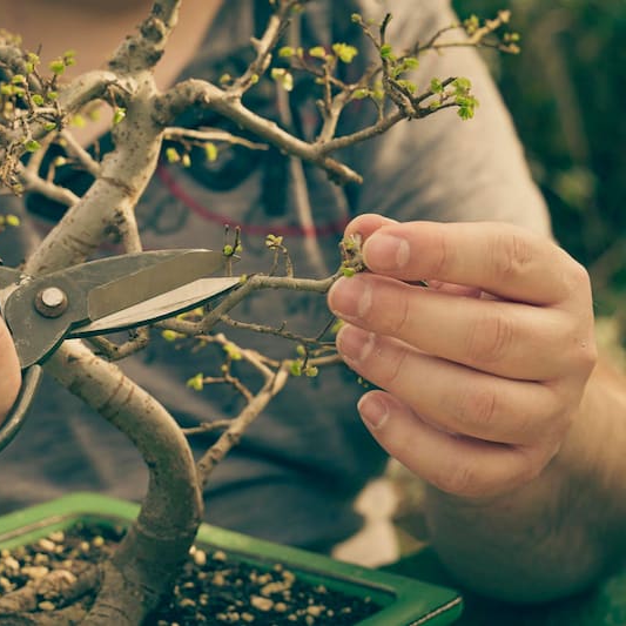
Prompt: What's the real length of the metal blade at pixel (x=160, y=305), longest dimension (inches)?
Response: 2.1 inches

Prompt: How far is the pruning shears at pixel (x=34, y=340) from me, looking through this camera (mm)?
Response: 441 millimetres

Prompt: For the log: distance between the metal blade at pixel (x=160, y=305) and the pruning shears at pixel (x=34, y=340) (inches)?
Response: 1.5 inches

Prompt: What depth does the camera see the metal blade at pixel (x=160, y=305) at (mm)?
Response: 443 millimetres

